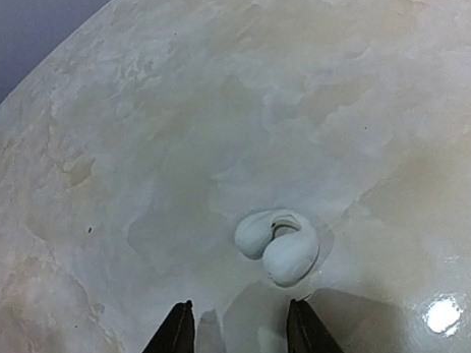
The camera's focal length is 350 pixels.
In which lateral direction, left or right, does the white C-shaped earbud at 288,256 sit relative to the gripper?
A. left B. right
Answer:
B.
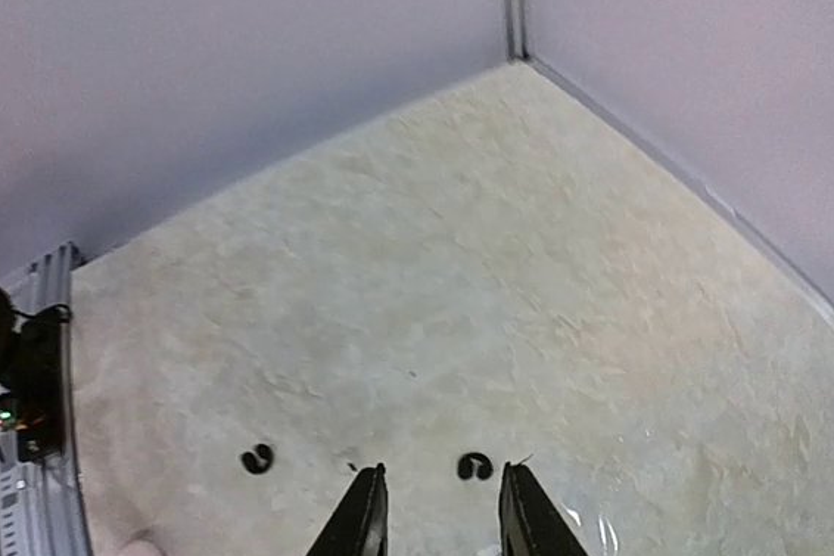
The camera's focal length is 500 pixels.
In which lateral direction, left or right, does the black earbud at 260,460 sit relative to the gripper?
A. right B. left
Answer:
B.
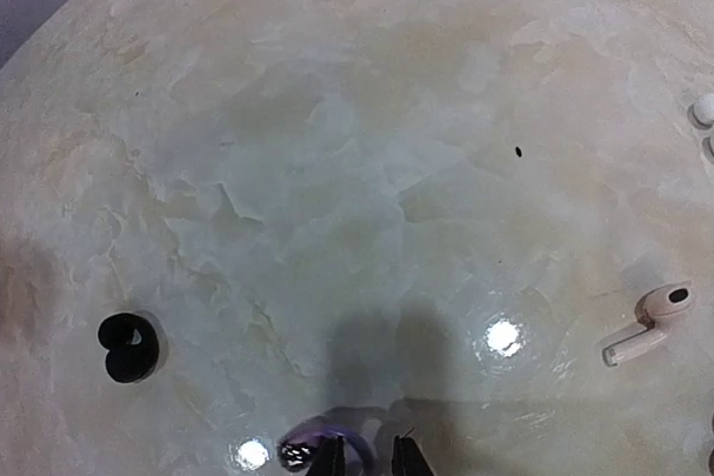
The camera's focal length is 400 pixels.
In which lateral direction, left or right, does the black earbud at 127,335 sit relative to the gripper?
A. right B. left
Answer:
B.
